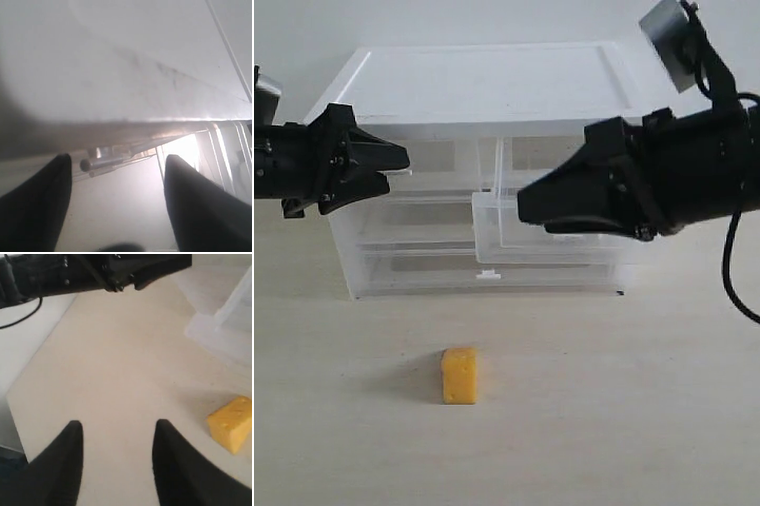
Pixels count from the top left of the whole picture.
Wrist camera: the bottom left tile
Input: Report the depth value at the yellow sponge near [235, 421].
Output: Roughly 30 cm.
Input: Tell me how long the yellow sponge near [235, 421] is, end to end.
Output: close to 7 cm
